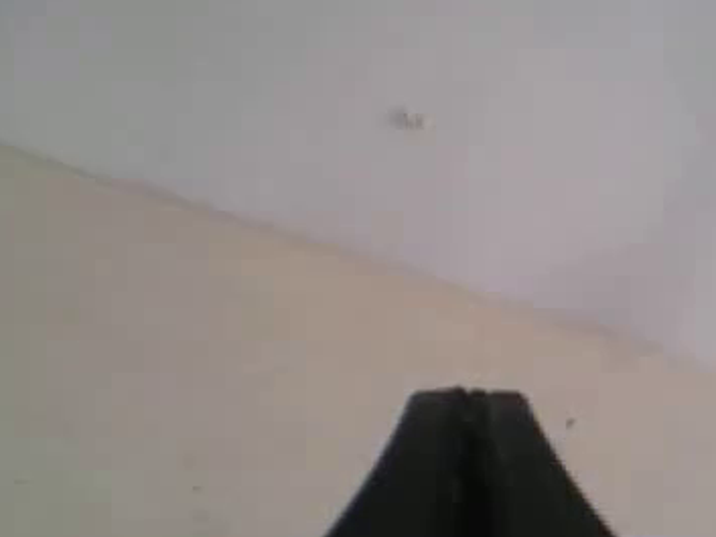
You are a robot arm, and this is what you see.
How far back from the lens is the surface at column 376, row 240?
~69.3 centimeters
how far is the surface at column 603, row 221 from the surface at column 376, row 240 in real life
~15.7 centimeters
How far is the surface at column 603, row 221 from where the picture was taken?
~67.2 centimeters
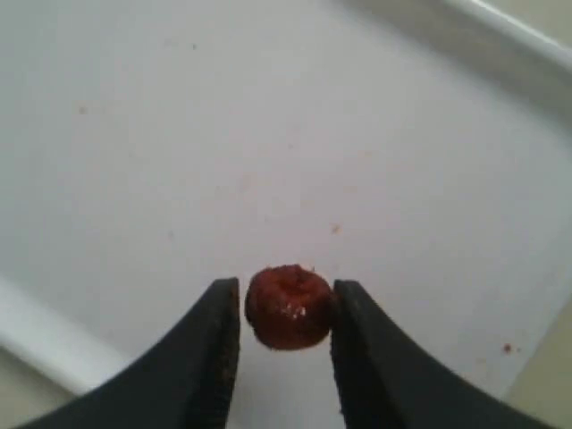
How far back from the lens is the surface at column 134, row 409?
~6.2 centimeters
how far is the surface at column 259, row 352 from the surface at column 25, row 323 in real life
~9.4 centimeters
How far is the surface at column 306, row 298 from where the picture was taken?
~11.3 centimeters
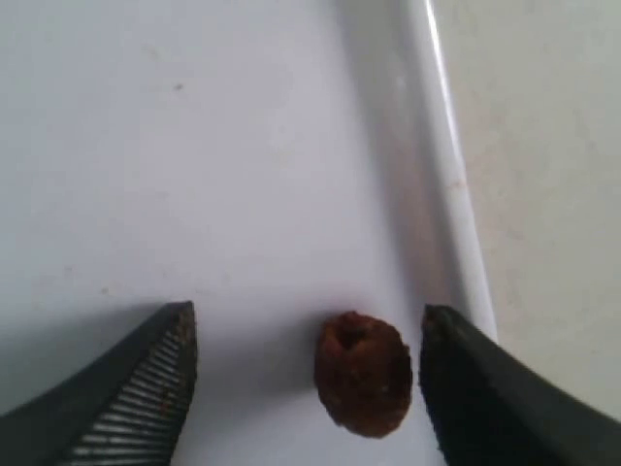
How far back from the lens is the surface at column 44, row 43?
~10.7 centimeters
how far is the surface at column 44, row 43 from the surface at column 158, row 303 in real life
~6.7 centimeters
How far is the surface at column 423, row 156 from where the picture was taken?
~12.1 centimeters
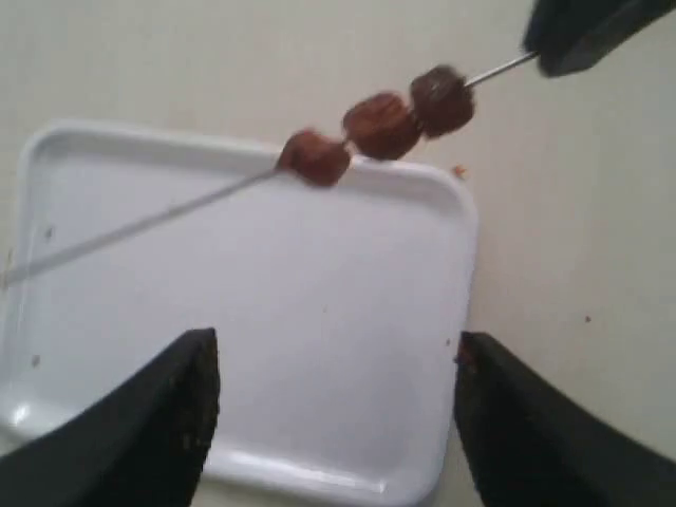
How far back from the lens is the surface at column 227, row 274?
~29.8 centimeters
how far is the surface at column 227, row 274 from the surface at column 657, row 155 in real life
~24.5 centimeters
How far is the surface at column 63, row 407 from where the picture was taken?
~30.4 centimeters
